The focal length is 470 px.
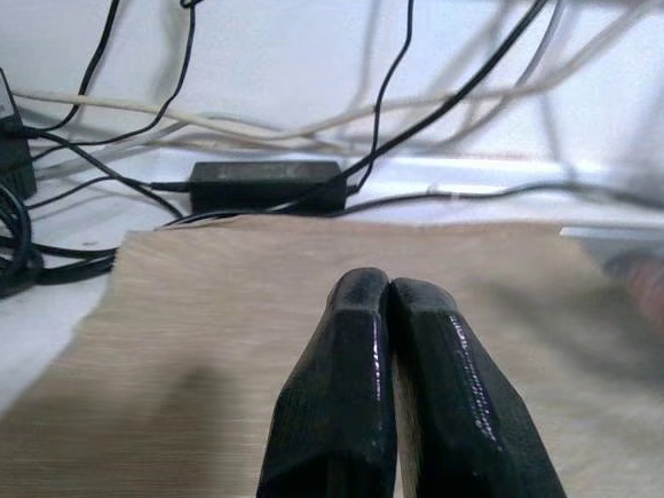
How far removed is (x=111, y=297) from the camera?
0.291 metres

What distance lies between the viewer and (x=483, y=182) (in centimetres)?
46.2

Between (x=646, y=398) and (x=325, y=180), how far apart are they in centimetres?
28.5

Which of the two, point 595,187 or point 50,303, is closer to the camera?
point 50,303

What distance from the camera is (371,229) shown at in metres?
0.385

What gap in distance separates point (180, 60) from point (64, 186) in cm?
15.9

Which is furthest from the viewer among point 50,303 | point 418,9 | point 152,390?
point 418,9

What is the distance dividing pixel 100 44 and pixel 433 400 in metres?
0.452

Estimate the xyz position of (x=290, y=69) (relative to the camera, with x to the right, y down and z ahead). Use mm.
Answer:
(-38, -163, 420)

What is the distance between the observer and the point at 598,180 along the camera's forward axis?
18.32 inches

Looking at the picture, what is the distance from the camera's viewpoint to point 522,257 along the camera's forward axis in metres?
0.347

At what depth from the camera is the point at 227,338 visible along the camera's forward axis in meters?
0.261

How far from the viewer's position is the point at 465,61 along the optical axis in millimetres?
413

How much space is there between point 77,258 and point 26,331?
0.246 feet

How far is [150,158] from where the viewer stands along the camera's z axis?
443mm

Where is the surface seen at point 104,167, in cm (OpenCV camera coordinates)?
(-19.9, -7.1, 40.9)

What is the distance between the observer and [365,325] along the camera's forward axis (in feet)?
0.243

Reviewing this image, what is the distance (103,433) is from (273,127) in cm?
31.3

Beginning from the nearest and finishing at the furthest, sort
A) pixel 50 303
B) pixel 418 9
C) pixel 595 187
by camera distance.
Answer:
pixel 50 303
pixel 418 9
pixel 595 187

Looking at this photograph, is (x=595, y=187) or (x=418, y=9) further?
(x=595, y=187)

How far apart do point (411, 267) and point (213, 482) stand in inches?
7.92

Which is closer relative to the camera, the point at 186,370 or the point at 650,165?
the point at 186,370

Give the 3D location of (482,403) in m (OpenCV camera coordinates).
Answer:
(0.020, 0.021, 0.061)
